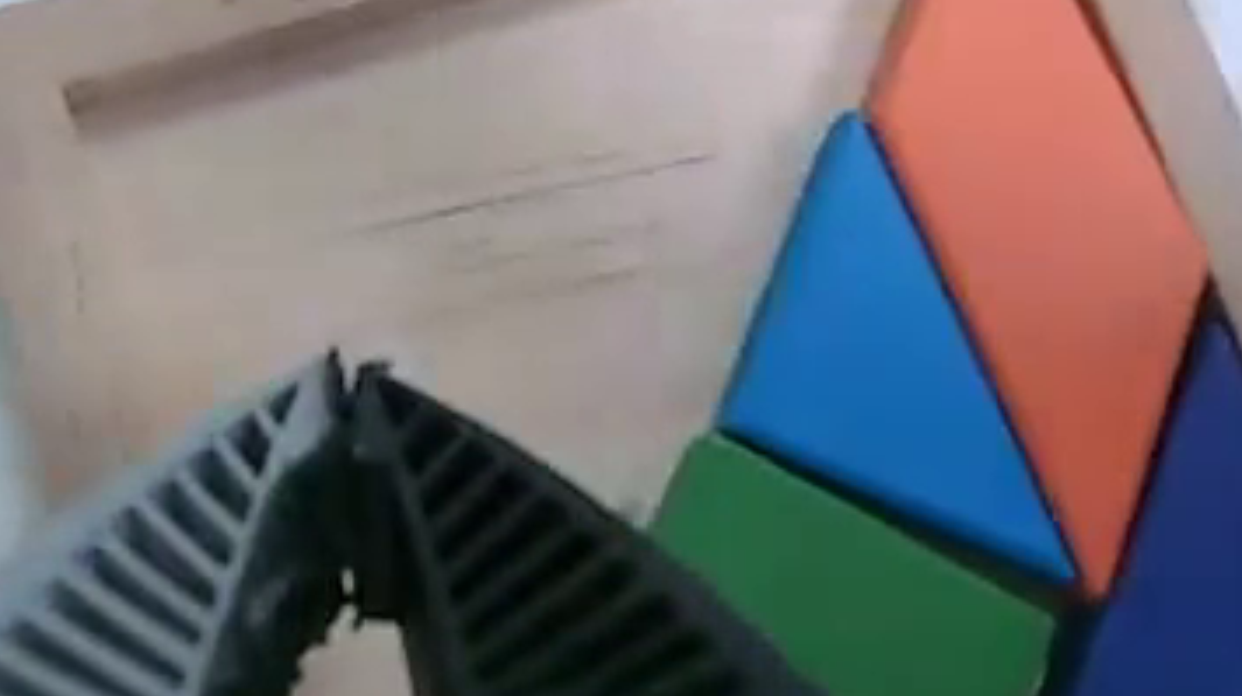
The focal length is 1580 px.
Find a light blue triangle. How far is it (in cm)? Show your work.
Location: (862, 389)
Edges: (753, 444), (968, 343)
Size in the image = sqrt((968 - 753)^2 + (444 - 343)^2) = 238 px
Real size ≈ 2.3 cm
Depth = focal length * real size / size in the image = 1580 * 2.3 / 238 = 15.3 cm
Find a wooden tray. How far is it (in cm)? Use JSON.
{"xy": [481, 131], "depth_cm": 16.2}
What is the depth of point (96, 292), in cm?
15.4
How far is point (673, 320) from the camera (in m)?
0.158
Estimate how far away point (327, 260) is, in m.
0.158
